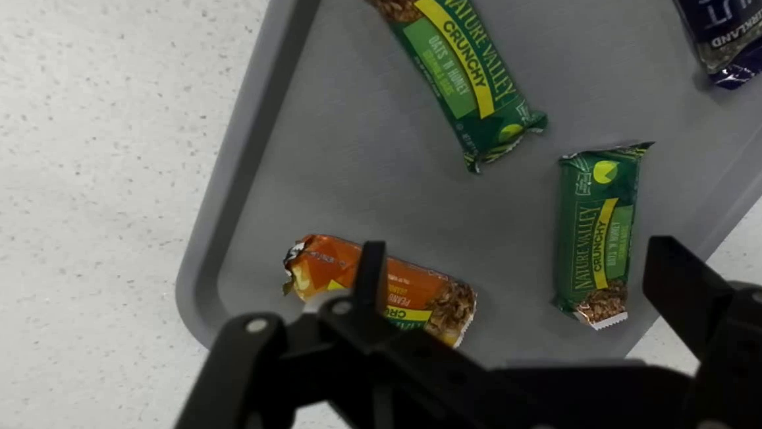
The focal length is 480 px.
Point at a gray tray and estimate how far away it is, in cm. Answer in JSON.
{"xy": [340, 160], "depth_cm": 27.7}
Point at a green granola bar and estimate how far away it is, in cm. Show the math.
Location: (598, 171)
Opposite edges: (559, 226), (631, 237)
Apparent size = sqrt((631 - 559)^2 + (237 - 226)^2) = 73 px
Actual size: about 4.3 cm
Depth = focal length * actual size / apparent size = 480 * 4.3 / 73 = 28.3 cm
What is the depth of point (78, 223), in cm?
28.1
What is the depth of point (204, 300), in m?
0.301
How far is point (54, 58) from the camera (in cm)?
24.0
